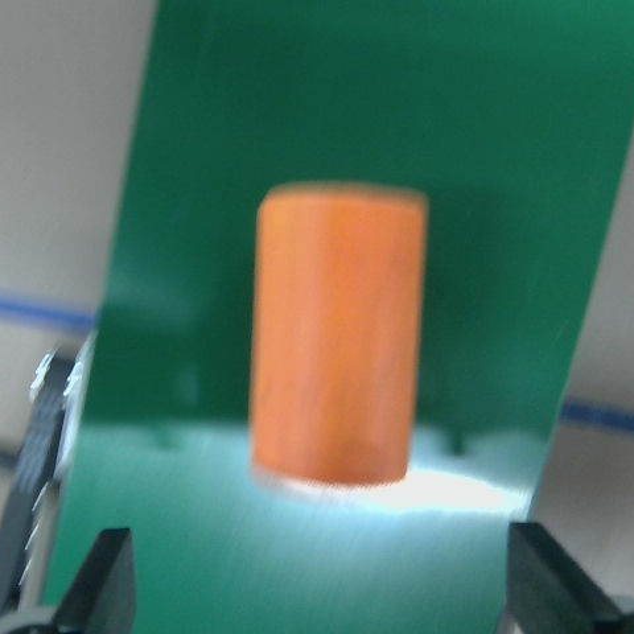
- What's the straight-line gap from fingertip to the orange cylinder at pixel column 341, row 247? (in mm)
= 79
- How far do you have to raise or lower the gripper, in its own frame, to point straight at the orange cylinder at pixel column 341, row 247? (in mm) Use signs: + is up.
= 76
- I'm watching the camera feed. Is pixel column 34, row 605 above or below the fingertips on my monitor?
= below
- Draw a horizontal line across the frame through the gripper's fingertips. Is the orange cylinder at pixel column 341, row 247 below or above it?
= above
